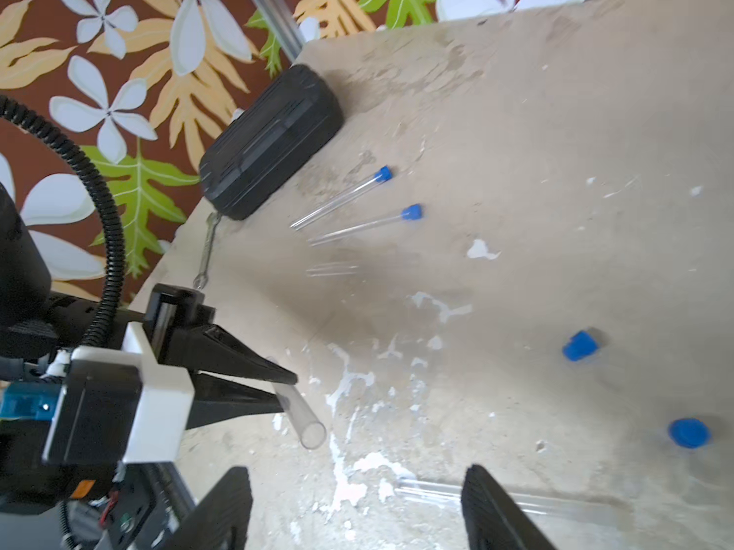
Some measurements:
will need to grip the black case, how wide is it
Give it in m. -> 0.133 m
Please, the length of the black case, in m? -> 0.240 m
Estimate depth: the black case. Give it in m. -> 0.490 m
